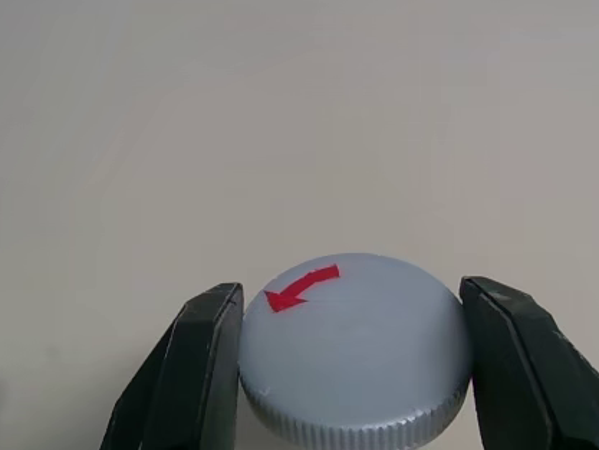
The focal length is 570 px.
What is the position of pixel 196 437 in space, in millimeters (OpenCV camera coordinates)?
(-14, 29, 75)

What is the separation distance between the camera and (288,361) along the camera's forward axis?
10.9 centimetres

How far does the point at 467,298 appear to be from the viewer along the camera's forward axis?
11.8cm

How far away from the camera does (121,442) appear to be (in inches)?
2.98

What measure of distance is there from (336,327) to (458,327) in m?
0.026

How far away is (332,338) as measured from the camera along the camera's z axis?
11.3 centimetres

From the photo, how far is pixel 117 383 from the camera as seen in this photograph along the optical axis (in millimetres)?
175

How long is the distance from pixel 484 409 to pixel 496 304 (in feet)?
0.068

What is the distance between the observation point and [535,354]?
0.089 meters

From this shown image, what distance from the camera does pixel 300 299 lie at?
0.121 meters

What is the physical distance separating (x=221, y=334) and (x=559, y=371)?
5.6 centimetres

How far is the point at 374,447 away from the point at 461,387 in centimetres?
2.2

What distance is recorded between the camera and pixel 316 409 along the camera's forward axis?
0.332 ft

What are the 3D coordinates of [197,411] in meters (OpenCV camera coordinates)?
(-0.015, 0.026, 0.079)

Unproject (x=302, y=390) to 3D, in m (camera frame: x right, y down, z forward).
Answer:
(0.000, 0.031, 0.104)

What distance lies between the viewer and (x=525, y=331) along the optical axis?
0.095 meters
